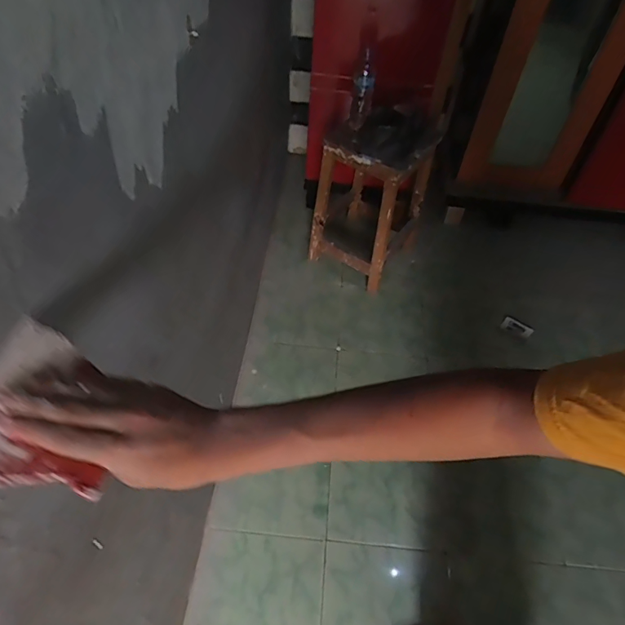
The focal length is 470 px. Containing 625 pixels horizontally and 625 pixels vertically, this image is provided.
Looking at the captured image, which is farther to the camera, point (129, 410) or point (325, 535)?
point (325, 535)

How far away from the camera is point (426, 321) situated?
1.585 m

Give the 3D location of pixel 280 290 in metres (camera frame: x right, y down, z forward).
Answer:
(-0.122, -0.085, 1.766)

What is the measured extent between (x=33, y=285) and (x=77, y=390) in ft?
0.319

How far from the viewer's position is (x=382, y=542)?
3.812ft

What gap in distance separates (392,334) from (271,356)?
416 mm

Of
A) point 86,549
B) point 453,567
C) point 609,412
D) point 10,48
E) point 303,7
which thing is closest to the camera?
point 609,412

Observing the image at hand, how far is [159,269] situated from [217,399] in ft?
1.899

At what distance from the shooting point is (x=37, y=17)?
357 millimetres

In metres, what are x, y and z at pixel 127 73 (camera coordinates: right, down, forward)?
(-0.211, -0.272, 0.530)

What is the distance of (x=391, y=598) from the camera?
3.504 ft

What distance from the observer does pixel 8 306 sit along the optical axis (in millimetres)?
361

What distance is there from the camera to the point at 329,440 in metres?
0.385

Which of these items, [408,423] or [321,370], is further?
[321,370]

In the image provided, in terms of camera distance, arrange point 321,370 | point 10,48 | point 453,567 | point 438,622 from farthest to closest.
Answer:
point 321,370 → point 453,567 → point 438,622 → point 10,48

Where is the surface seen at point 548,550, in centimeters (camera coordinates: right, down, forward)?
(59.0, 59.4, 116.1)

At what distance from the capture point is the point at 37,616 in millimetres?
454

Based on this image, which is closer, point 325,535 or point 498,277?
point 325,535

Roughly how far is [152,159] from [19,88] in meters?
0.266

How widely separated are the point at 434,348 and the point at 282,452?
4.062 ft

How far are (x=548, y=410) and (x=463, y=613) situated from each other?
3.190 feet

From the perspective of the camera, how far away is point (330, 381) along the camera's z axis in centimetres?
148.0

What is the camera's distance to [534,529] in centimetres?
116.9
